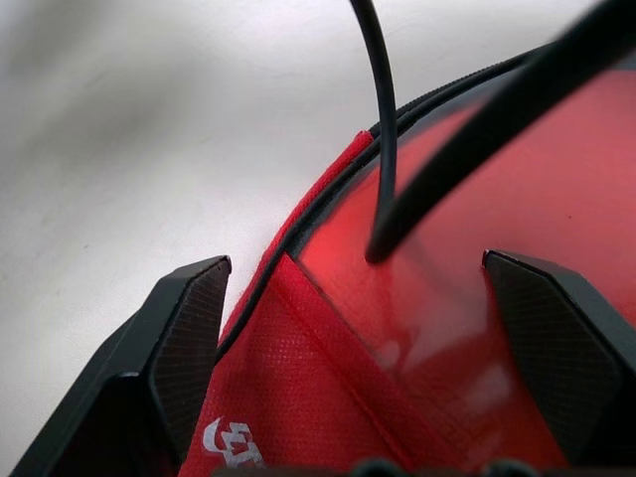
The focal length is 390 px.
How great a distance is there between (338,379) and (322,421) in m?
0.01

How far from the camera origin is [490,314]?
9.8 cm

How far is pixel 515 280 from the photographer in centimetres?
8.6

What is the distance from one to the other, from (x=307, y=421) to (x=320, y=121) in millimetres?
107

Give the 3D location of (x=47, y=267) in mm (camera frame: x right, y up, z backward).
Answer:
(-107, -12, -156)

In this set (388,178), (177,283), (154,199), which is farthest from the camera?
(154,199)

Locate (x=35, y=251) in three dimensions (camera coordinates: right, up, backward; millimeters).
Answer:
(-116, -6, -162)

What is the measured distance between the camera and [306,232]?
12.2cm

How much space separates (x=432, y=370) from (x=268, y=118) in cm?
11.7

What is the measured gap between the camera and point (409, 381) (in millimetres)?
97

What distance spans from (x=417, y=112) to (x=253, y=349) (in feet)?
0.30

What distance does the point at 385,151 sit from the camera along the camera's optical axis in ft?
0.38

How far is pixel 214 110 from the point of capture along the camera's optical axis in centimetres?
17.6

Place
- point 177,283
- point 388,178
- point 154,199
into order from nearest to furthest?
1. point 177,283
2. point 388,178
3. point 154,199

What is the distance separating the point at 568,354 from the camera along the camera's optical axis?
70 mm

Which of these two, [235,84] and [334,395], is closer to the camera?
[334,395]

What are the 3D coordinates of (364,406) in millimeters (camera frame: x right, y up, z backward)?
(12, -39, -91)

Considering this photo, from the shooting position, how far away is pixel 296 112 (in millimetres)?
160

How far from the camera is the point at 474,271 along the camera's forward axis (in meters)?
0.10

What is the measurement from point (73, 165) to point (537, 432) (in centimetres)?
20.5

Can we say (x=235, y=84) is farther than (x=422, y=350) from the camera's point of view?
Yes

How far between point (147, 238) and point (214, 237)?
30 millimetres
